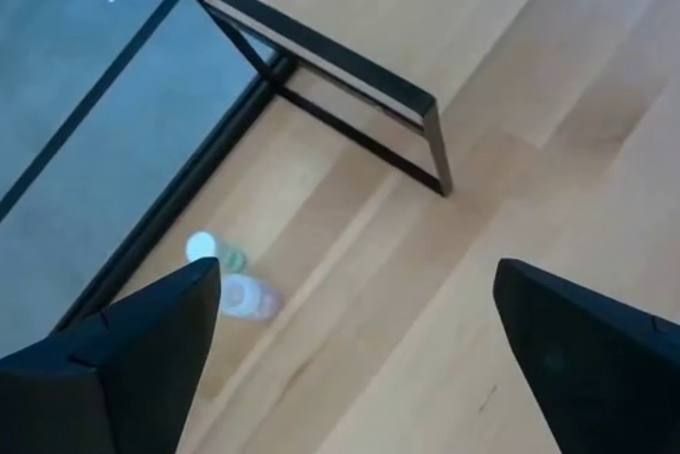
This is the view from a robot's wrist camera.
[request] Which direction and how far sideways to align the fingertips with the white bottle at (251, 301) (inches)?
[reply] Left by 2.4 in
[request] Would a 20 in advance of the TCP along its approach vector fall short of the white bottle at (251, 301)? Answer yes or no.
[reply] No
[request] How much up or down, in tool terms, separates the jaws' aim from the white bottle at (251, 301) (inches)?
[reply] Down by 5.2 in
